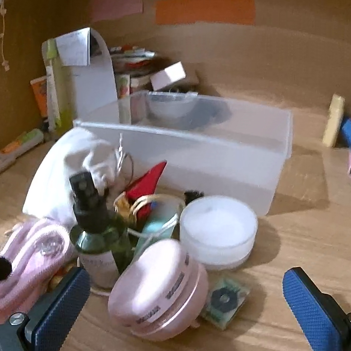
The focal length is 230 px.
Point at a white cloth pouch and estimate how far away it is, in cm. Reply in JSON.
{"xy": [74, 166], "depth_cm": 17.7}
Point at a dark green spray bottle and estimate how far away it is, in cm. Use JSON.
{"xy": [99, 233], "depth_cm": 13.9}
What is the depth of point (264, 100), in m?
0.410
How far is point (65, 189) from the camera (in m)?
0.169
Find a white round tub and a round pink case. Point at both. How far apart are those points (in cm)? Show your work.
White round tub: at (219, 229), depth: about 17.6 cm
Round pink case: at (160, 288), depth: about 10.9 cm
Offset in the image plane: about 4.5 cm
Depth offset = 17.6 - 10.9 = 6.7 cm
Distance = sqrt(offset in the image plane^2 + depth offset^2) = sqrt(4.5^2 + 6.7^2) = 8.1 cm
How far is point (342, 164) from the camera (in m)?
0.319
